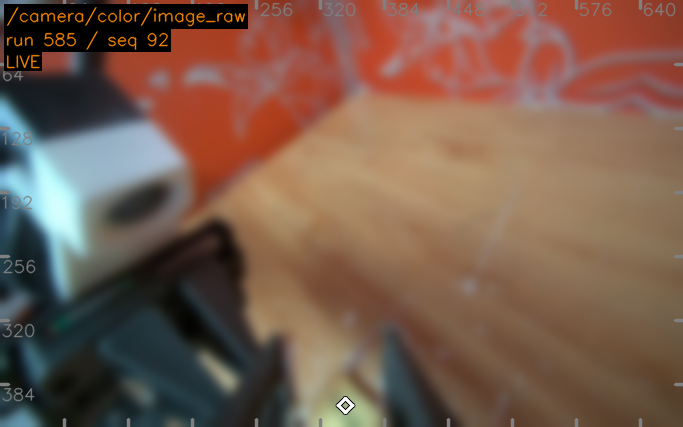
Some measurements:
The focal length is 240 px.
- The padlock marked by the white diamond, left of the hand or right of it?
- right
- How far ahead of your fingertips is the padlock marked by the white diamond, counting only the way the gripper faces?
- roughly 0.058 m
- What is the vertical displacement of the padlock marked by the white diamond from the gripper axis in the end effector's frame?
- 0.165 m down
